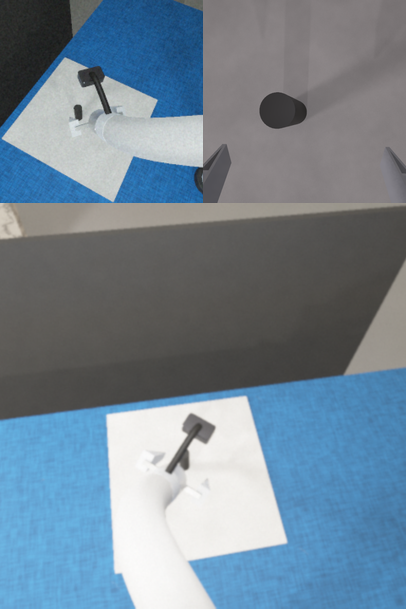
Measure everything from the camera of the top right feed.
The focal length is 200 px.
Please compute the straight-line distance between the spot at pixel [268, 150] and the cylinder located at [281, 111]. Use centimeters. roughly 8.5 centimeters
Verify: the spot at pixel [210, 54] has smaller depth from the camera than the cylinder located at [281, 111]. no
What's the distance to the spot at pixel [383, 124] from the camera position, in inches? roughly 7.7 inches
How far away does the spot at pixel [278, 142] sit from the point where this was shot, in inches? roughly 8.2 inches
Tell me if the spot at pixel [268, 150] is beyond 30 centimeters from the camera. no
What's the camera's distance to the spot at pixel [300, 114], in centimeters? roughly 16.2 centimeters
